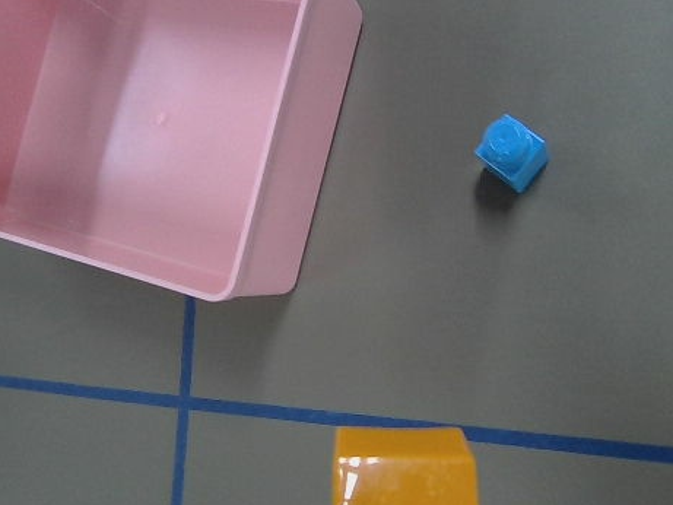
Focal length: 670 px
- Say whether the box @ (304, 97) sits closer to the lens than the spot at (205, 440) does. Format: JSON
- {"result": true}
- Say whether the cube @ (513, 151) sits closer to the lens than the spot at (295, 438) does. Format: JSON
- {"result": true}
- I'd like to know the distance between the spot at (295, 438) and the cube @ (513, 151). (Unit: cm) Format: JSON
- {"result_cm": 25.1}
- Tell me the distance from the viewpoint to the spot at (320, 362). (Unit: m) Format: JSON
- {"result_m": 0.484}
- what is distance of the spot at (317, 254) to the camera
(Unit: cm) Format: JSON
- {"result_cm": 49.5}
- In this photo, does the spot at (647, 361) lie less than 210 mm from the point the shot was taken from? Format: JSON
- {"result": false}
